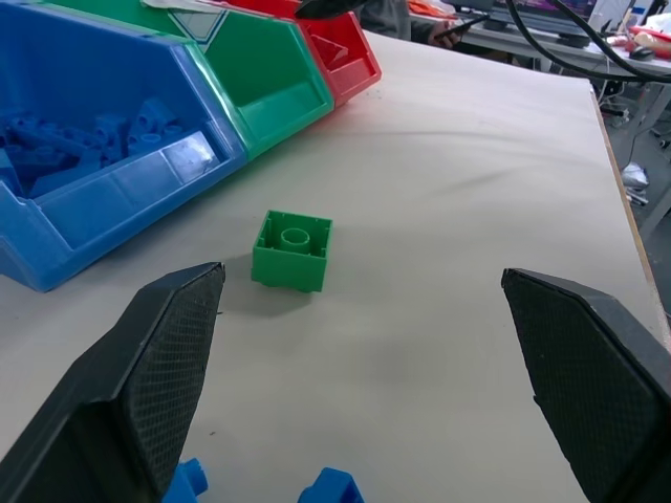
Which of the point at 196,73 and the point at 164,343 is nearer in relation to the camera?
the point at 164,343

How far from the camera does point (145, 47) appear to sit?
8.60 inches

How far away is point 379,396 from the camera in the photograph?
0.156 m

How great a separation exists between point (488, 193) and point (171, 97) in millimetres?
219

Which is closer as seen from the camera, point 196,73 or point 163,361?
point 163,361

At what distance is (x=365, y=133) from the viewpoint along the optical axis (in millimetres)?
357

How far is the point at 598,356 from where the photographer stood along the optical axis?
0.222 feet

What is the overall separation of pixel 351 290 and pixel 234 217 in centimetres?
8.3

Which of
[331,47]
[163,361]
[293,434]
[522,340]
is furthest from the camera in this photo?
[331,47]

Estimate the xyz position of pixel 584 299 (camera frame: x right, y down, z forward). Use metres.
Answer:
(0.045, 0.008, 0.074)

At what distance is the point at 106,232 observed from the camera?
165mm

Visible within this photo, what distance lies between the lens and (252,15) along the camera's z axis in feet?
1.035

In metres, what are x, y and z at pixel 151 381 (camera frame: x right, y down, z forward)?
(-0.029, 0.020, 0.064)

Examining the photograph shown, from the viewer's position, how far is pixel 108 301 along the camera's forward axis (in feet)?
0.571

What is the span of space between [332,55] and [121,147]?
205 millimetres

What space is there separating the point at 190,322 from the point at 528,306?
7.2cm

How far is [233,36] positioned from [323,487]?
1.076 feet

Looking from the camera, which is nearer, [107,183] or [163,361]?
[163,361]

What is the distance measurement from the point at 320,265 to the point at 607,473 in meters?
0.132

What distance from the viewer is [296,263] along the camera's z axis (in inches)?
7.26

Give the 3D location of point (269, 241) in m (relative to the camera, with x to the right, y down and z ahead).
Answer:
(-0.032, -0.006, 0.206)

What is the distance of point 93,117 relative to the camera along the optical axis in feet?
0.821

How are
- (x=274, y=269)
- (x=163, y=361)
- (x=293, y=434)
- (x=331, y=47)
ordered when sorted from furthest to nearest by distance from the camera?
(x=331, y=47), (x=274, y=269), (x=293, y=434), (x=163, y=361)
